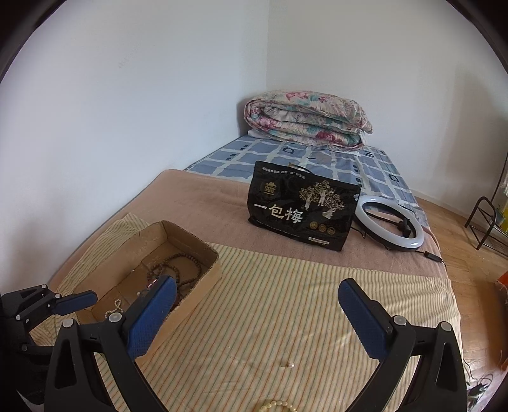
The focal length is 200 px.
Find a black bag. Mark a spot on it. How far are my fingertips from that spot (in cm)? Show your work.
Where the fingertips would meet: at (257, 274), depth ~ 12.9 cm
Black bag: at (302, 209), depth ~ 40.9 cm
Forward = object depth - fingertip depth = 40.9 - 12.9 = 28.0 cm
Right of the fingertips ~ 9.8 cm
Down from the fingertips ~ -6.0 cm
Total distance = sqrt(forward**2 + right**2 + down**2) = sqrt(28.0**2 + 9.8**2 + (-6.0)**2) = 30.3 cm
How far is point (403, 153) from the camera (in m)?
1.182
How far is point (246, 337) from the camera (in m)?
0.260
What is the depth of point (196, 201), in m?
0.539
